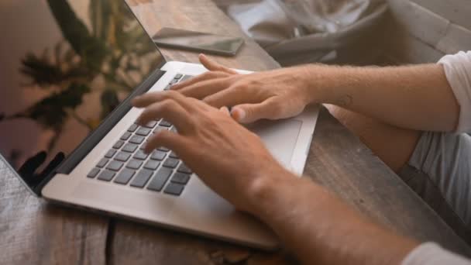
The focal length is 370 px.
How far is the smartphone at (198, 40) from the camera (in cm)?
91.8
